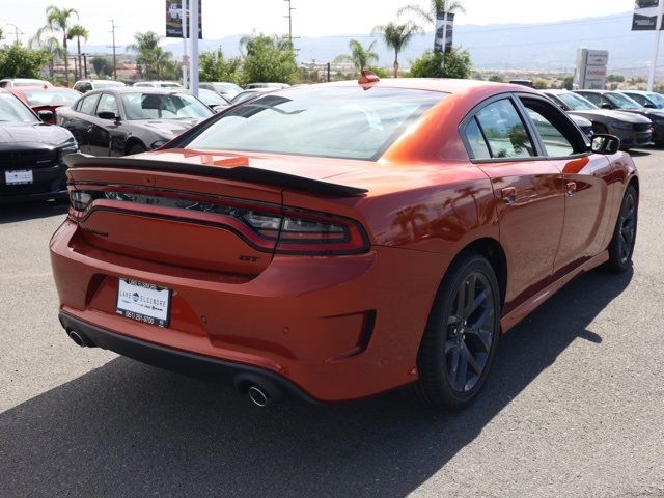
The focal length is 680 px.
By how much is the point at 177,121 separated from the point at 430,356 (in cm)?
821

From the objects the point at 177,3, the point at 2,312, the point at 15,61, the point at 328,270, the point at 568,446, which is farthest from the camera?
the point at 15,61

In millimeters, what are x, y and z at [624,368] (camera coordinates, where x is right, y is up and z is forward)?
(1594, -654, 3723)

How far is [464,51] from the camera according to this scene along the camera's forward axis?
116ft

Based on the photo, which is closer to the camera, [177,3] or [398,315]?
[398,315]

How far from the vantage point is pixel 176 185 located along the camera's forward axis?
8.59 feet

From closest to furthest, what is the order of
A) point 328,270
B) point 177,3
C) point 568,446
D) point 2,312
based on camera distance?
point 328,270 < point 568,446 < point 2,312 < point 177,3

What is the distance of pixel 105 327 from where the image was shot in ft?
9.24

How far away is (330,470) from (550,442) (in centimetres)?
97

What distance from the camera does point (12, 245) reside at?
6406 millimetres

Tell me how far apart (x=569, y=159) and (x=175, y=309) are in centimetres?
269

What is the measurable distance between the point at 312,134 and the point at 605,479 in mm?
1992

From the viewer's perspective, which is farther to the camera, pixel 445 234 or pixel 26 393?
pixel 26 393

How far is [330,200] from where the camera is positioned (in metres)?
2.45

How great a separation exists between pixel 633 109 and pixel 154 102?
12929 millimetres

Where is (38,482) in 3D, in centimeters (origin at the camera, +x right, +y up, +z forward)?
(-111, -89, 259)

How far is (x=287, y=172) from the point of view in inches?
108

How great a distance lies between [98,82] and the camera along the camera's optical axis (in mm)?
30641

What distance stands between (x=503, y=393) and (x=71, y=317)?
2.08 m

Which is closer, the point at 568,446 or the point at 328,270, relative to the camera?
the point at 328,270

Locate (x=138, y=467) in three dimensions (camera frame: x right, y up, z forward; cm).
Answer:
(-77, -86, 270)

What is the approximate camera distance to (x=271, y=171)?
7.94ft

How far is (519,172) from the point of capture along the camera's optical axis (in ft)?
11.5
